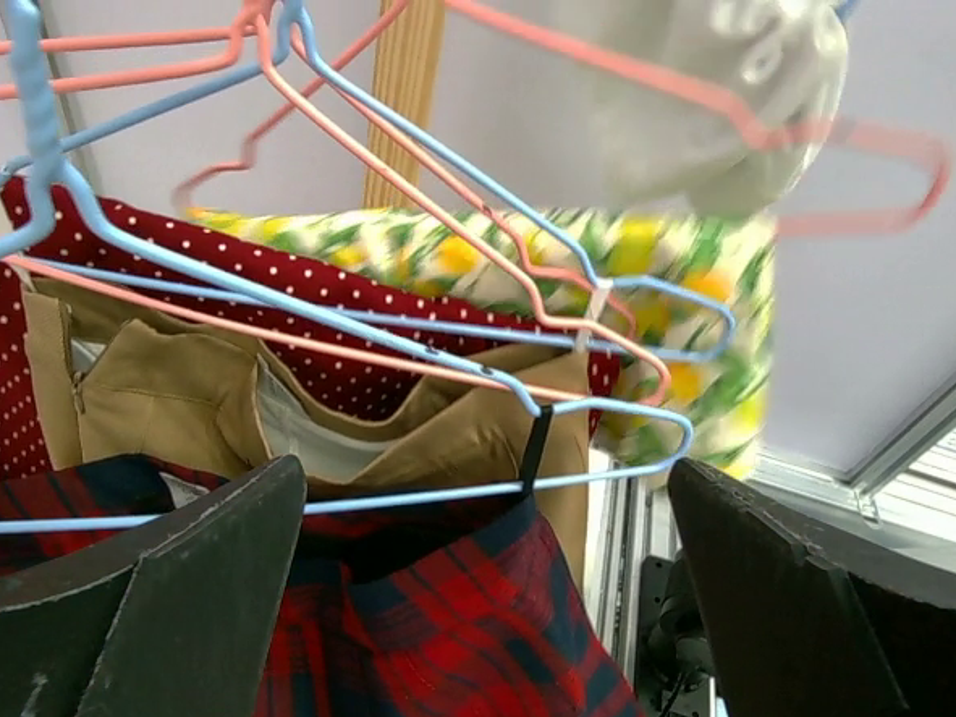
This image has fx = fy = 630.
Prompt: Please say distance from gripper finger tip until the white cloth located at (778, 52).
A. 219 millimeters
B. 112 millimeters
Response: A

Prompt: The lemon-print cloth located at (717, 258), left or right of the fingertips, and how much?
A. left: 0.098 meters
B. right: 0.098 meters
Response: B

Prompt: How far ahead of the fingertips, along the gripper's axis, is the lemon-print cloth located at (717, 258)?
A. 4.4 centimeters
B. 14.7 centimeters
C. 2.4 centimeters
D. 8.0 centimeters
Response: B

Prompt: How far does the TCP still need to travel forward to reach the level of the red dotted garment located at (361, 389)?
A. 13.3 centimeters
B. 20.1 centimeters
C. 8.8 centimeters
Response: A

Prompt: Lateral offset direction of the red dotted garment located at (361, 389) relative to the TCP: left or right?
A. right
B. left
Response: B

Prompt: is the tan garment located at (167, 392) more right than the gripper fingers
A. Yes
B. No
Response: B

